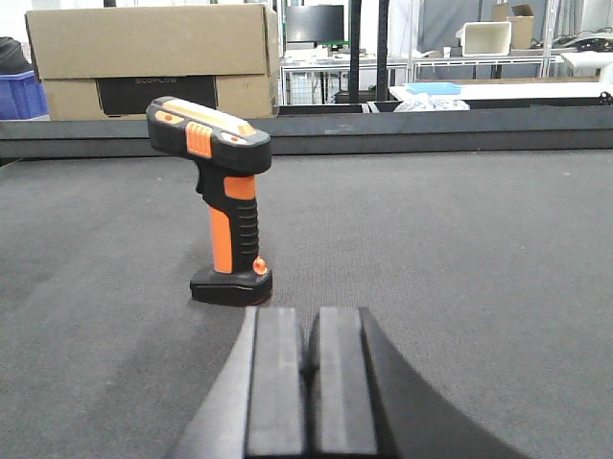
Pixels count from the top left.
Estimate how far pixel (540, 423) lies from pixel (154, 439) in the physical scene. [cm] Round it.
24 centimeters

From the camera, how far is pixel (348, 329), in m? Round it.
0.11 meters

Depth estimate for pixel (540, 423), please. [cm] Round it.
30 centimeters

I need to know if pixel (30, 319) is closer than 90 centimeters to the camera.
Yes

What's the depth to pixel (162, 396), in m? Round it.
0.34 meters

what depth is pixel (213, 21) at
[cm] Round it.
93 centimeters

